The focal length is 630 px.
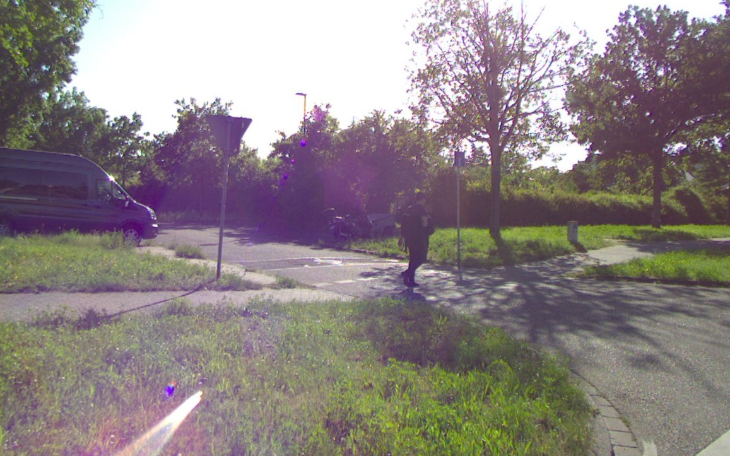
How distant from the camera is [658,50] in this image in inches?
1257

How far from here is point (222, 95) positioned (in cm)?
3561

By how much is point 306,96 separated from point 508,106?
14770mm

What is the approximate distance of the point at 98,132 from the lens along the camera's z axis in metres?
52.0

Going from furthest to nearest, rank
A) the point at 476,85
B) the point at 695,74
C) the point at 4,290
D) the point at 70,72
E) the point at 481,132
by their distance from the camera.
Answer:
1. the point at 695,74
2. the point at 70,72
3. the point at 481,132
4. the point at 476,85
5. the point at 4,290

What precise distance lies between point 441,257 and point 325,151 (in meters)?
16.7

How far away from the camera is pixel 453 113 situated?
2286cm

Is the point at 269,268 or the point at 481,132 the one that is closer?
the point at 269,268

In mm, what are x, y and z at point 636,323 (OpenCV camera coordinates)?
(3451, 1184, 8842)

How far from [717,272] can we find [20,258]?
45.6ft

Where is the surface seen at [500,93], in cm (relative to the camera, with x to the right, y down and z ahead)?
(453, -446, 2236)

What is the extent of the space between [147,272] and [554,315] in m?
6.18

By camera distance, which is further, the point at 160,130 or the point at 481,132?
the point at 160,130

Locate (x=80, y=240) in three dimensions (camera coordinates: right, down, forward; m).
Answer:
(-7.21, 0.33, 15.08)

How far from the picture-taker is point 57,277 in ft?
27.7

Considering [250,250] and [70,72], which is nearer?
[250,250]

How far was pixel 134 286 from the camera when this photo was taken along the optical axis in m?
8.88

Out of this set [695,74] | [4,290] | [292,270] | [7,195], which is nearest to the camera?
[4,290]

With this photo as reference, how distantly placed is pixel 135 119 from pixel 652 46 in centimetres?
3754

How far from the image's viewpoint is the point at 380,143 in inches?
1265

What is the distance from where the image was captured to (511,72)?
80.3ft

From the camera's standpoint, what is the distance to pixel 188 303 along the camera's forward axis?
26.2 ft

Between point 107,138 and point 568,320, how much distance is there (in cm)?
4721
